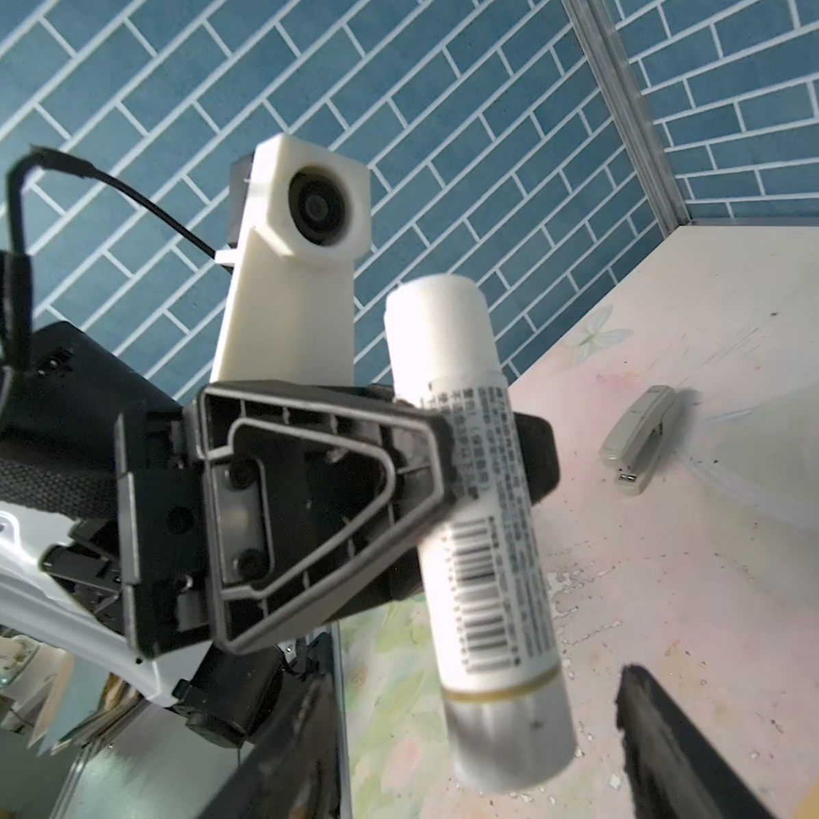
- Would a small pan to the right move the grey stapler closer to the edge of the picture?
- no
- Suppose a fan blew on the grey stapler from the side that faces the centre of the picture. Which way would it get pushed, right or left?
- right
